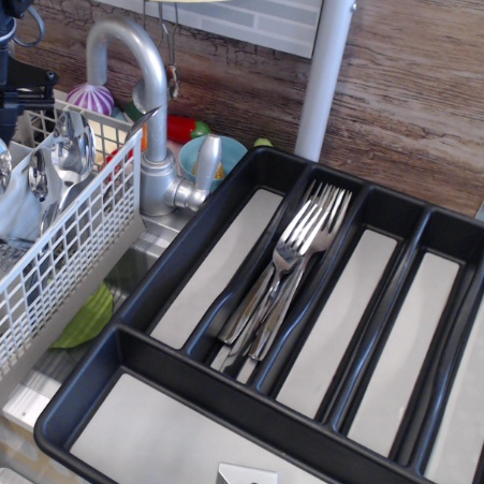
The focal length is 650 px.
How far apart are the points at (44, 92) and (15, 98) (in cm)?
2.2
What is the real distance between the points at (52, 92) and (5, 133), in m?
0.045
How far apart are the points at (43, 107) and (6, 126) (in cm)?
3.0
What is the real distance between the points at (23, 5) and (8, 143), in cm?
11.5
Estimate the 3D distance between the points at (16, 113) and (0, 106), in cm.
1.2
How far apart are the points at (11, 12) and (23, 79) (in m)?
0.059
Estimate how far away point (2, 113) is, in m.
0.463
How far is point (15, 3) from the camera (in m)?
0.393
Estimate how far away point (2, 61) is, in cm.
43.1
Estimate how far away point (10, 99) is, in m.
0.462
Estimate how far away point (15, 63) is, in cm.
46.4
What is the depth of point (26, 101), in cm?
47.1
